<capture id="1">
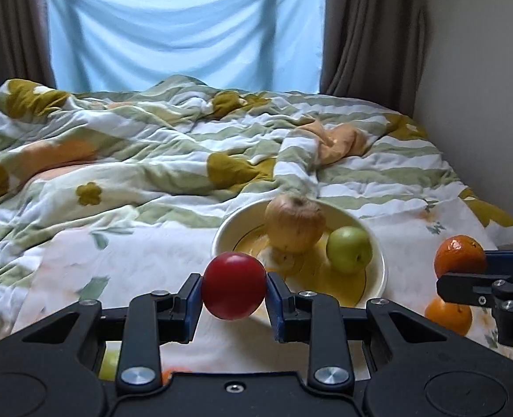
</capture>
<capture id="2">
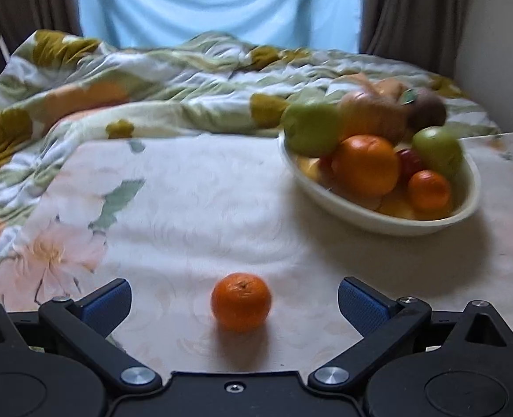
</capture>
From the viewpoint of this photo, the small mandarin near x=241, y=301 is 174 millimeters away.
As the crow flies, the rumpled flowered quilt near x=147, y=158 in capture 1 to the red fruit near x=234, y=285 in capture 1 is 759 millimeters.
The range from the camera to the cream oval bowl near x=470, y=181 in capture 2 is 257 millimeters.
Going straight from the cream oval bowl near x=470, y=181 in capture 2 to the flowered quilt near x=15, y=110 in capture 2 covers 966 millimeters.
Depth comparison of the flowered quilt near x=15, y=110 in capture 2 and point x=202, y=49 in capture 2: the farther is point x=202, y=49 in capture 2.
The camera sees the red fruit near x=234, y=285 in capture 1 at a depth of 132 millimeters.
